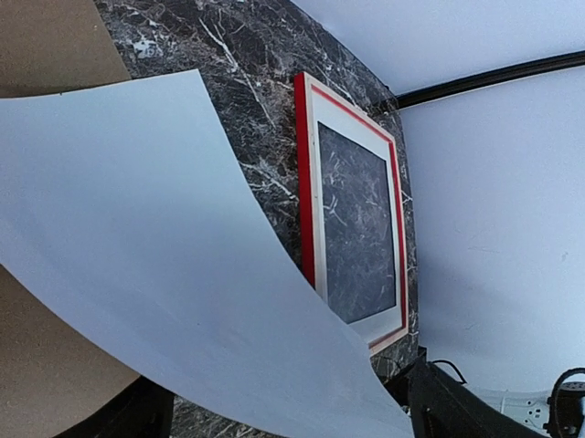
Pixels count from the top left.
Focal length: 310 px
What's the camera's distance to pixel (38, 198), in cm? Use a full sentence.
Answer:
In this image, the depth of pixel (38, 198) is roughly 17 centimeters.
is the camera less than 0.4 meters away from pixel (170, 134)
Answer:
yes
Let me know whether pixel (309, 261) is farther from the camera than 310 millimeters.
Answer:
yes
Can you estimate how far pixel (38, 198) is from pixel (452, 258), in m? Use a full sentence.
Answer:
The Euclidean distance from pixel (452, 258) to pixel (38, 198) measures 0.84 meters.
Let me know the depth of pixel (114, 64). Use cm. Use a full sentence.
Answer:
The estimated depth of pixel (114, 64) from the camera is 23 centimeters.
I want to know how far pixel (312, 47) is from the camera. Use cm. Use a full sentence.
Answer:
Pixel (312, 47) sits 49 centimeters from the camera.
